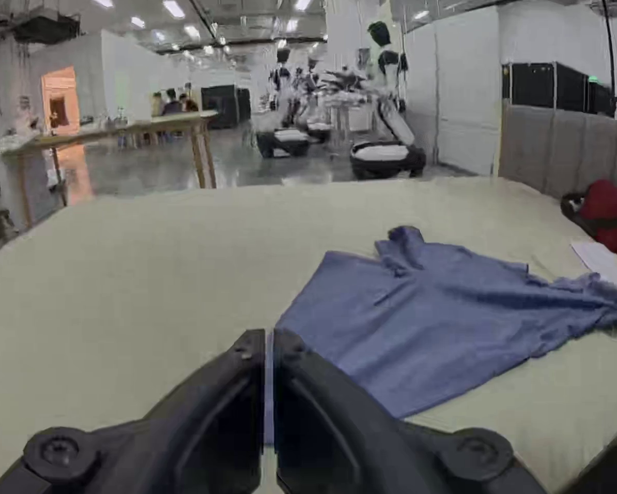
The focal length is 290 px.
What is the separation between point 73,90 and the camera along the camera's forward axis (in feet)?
15.412

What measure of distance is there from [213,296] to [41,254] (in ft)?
1.957

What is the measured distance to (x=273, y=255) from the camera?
65.6 centimetres

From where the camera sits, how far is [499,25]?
6.041ft

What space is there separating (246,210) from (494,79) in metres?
2.766

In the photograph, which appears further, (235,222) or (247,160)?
(247,160)

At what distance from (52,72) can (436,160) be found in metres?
8.415

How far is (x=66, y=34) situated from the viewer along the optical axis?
12.607ft

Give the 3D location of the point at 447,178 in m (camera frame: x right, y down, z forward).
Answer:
(0.642, -0.290, 1.229)

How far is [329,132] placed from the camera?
4780 millimetres

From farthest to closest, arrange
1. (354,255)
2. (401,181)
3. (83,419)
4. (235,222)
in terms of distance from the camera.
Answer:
(401,181) → (235,222) → (354,255) → (83,419)

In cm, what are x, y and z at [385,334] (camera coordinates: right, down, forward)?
(11.4, 12.9, 41.8)

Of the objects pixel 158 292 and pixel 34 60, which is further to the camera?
pixel 34 60

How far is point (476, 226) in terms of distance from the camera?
0.759m

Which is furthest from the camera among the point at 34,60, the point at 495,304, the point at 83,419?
the point at 34,60

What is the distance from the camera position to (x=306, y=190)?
1.105 metres

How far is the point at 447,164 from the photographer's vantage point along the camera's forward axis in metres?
3.212

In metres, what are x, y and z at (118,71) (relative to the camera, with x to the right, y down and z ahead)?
(-4.610, -4.244, 5.252)

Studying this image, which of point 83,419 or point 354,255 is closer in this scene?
point 83,419

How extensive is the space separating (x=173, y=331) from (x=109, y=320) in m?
0.129

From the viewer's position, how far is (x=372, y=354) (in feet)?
1.255

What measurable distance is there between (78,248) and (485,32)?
136.14 inches

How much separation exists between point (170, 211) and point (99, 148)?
6.747m
